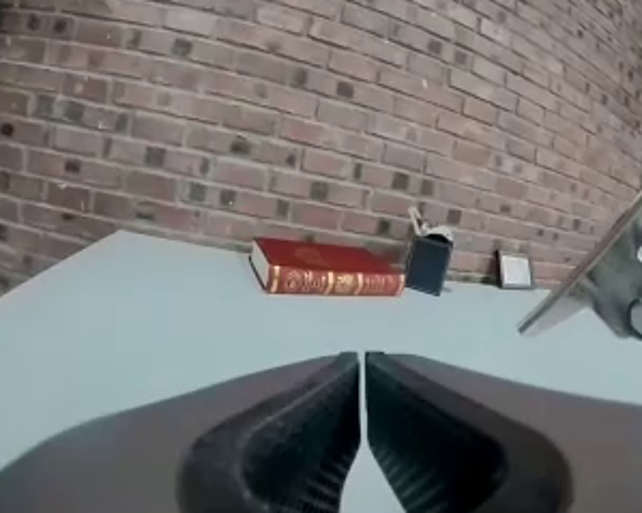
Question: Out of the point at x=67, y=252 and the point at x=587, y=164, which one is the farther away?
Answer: the point at x=587, y=164

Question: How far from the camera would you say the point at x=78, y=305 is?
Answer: 352 millimeters

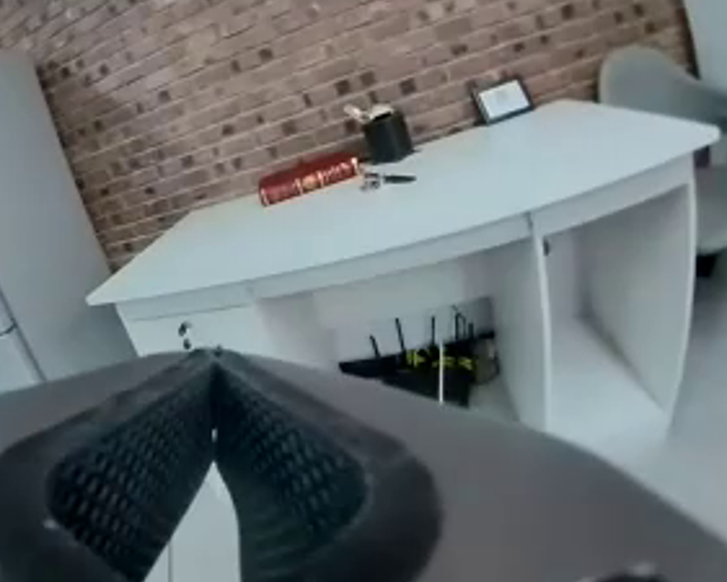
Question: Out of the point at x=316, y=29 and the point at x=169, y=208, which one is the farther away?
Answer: the point at x=169, y=208

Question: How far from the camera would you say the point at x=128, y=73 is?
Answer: 937 millimeters

